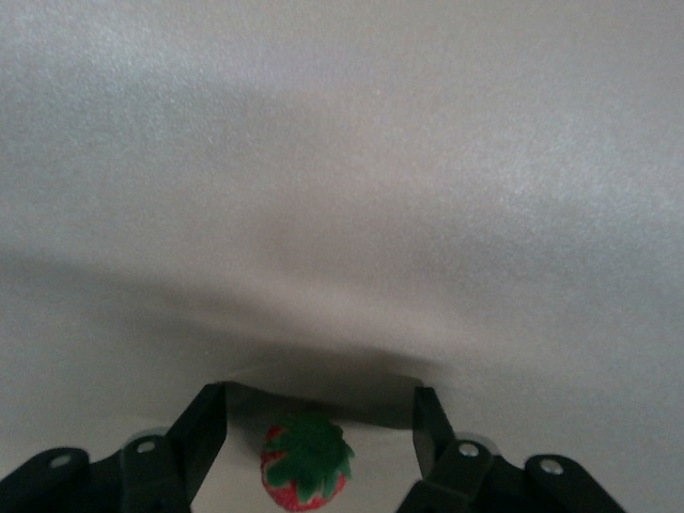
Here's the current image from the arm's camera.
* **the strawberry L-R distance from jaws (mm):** left: 2
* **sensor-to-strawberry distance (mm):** 129
